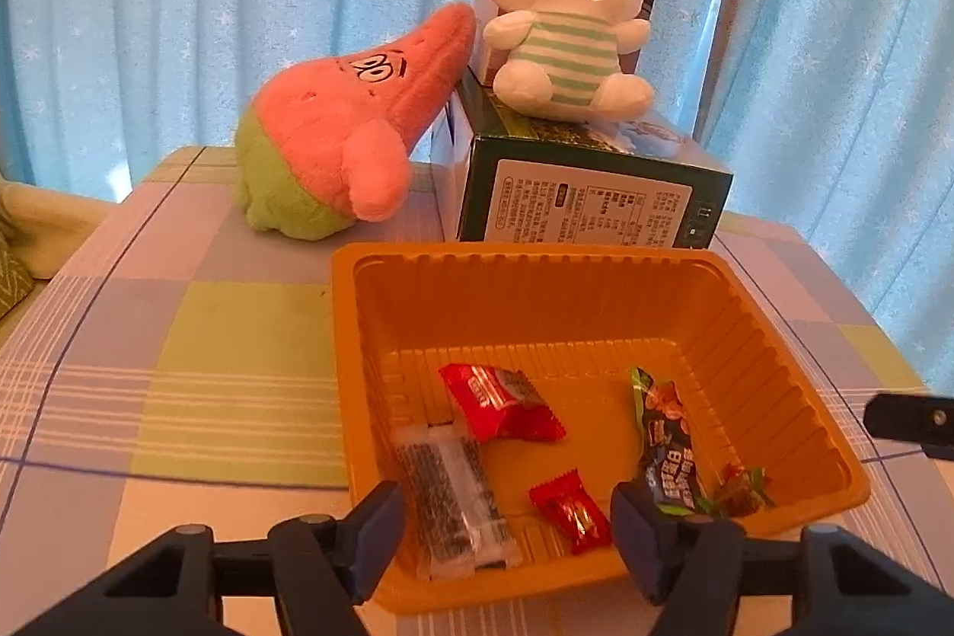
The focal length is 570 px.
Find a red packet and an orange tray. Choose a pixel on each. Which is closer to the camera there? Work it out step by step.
Red packet: at (564, 500), depth ~ 27.8 cm
Orange tray: at (572, 318), depth ~ 37.7 cm
Depths: 27.8 < 37.7
Closer: red packet
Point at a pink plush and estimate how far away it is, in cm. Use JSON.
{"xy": [327, 136], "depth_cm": 38.0}
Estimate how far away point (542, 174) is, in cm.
37.1
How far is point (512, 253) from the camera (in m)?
0.34
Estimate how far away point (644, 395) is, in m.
0.34
